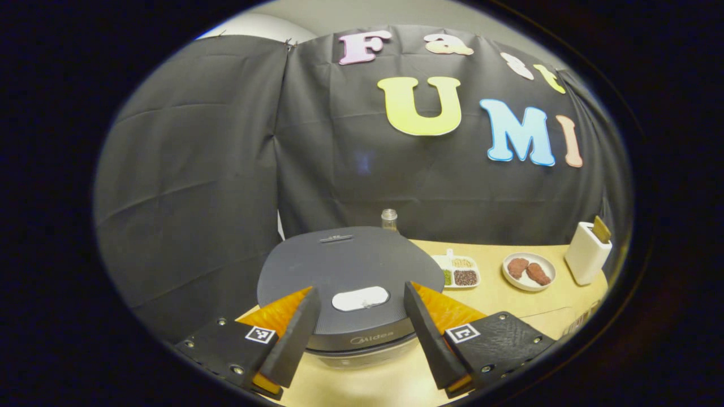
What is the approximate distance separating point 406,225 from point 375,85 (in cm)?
70.2

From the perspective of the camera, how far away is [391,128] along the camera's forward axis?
64.0cm

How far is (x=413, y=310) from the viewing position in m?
0.113

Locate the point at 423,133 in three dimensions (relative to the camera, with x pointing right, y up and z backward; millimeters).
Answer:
(224, 305, -591)

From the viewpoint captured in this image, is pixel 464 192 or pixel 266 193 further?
pixel 266 193

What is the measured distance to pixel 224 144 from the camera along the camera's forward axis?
58.4cm

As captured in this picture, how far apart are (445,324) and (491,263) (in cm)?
52.9

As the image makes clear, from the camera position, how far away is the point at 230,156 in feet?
2.039

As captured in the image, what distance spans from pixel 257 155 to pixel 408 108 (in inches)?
28.66

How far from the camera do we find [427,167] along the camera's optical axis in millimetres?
641

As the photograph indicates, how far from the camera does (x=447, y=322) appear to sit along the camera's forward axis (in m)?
0.081

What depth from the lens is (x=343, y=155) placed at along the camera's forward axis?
727 millimetres

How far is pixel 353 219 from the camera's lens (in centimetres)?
78.4

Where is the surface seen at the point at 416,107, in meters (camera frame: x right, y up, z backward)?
(0.210, 0.437, -0.584)

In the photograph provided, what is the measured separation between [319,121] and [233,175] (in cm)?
48.3

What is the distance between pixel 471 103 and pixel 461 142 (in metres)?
0.212

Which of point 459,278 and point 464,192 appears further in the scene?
point 464,192

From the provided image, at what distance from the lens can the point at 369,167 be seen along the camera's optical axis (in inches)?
27.78

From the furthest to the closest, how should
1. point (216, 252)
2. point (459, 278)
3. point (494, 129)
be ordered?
point (216, 252) > point (494, 129) > point (459, 278)

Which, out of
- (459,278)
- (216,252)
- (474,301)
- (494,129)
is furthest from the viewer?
(216,252)

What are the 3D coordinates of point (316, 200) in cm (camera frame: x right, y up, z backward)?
(-21.6, 2.5, -82.0)

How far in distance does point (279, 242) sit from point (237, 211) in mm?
315
